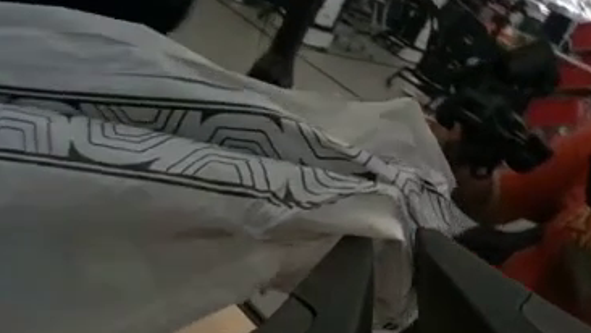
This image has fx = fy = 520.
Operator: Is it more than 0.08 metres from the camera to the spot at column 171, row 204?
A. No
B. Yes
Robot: B
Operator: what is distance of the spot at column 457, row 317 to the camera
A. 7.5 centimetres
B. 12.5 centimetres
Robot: A
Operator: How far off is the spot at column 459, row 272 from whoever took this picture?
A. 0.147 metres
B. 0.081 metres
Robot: B
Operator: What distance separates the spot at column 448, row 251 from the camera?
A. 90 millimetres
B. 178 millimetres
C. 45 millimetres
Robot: A
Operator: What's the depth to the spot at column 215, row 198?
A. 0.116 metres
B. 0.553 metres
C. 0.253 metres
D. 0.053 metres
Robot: A
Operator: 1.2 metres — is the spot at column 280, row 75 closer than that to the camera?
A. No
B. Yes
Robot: B
